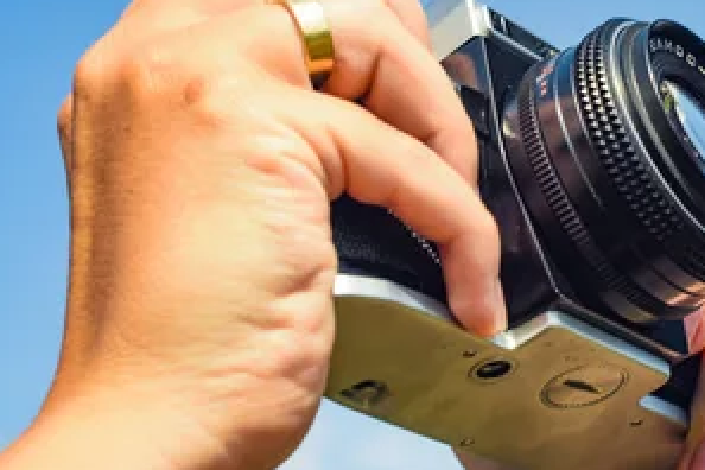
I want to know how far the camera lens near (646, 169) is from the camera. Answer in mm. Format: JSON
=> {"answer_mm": 472}
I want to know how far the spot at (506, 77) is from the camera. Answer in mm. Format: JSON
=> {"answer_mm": 505}
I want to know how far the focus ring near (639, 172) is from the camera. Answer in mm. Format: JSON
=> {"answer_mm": 472}
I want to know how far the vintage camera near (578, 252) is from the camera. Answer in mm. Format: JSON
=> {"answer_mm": 470}
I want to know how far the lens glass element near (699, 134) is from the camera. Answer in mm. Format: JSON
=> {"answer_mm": 501}
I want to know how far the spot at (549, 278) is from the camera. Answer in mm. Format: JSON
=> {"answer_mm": 458}
